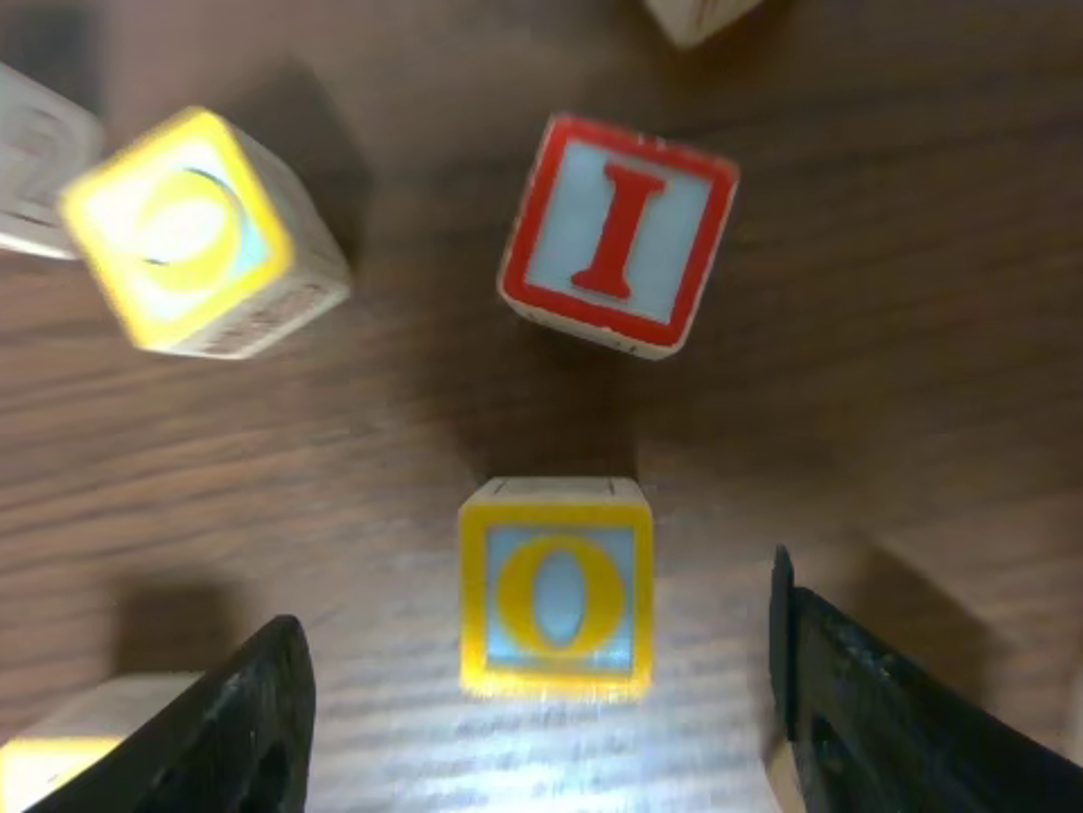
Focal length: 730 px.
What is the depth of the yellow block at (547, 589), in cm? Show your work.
True size ≈ 2.8 cm
Opposite edges: (463, 589), (650, 589)
Size in the image = 650 - 463 = 187 px
Depth = focal length · true size / size in the image = 730 · 2.8 / 187 = 10.9 cm
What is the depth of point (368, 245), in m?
0.146
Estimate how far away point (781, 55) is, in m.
0.139
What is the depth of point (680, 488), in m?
0.140
